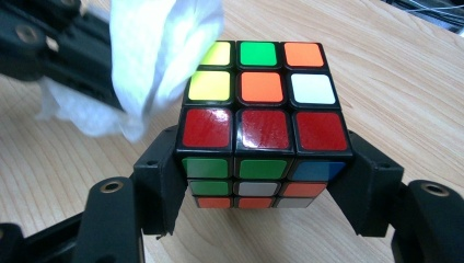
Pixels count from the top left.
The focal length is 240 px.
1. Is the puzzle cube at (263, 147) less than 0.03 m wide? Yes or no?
No
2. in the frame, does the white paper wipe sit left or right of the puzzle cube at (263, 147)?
Left
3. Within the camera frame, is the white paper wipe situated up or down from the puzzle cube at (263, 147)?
Up
